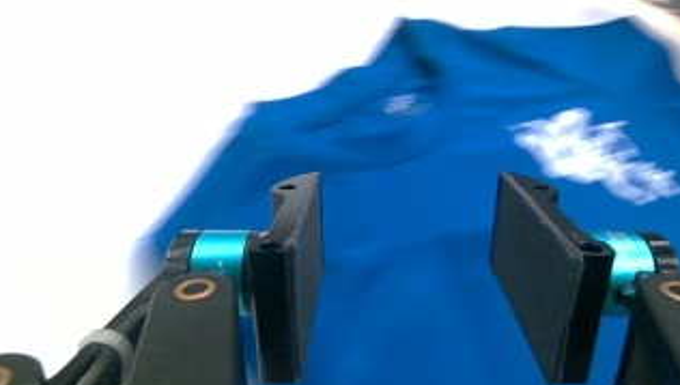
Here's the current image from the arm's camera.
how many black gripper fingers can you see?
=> there are two black gripper fingers.
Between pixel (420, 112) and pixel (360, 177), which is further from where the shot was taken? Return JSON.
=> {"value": "pixel (420, 112)"}
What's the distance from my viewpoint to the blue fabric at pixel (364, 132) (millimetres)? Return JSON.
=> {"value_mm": 227}
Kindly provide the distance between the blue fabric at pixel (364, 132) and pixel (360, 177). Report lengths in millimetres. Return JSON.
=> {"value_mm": 29}
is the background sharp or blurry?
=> blurry, the gripper is sharper
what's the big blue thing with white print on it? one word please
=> shirt
